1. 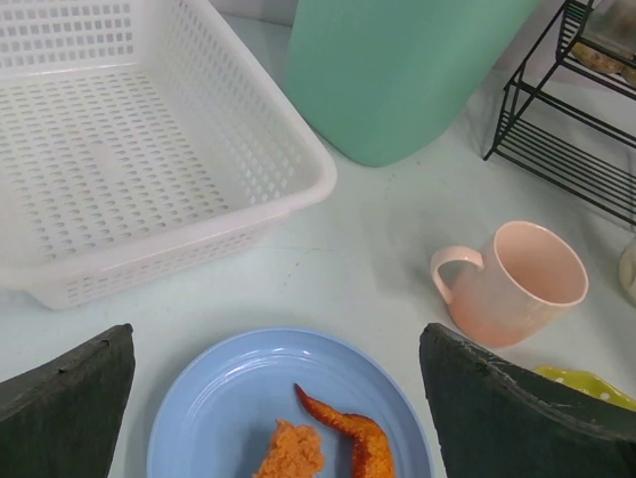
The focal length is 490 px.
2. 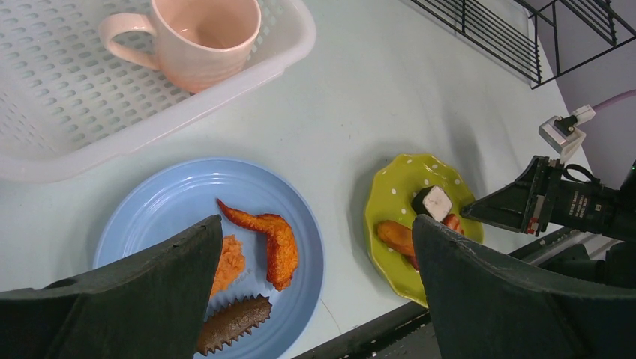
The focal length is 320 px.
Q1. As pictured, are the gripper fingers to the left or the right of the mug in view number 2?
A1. Right.

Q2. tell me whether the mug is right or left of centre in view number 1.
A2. Right.

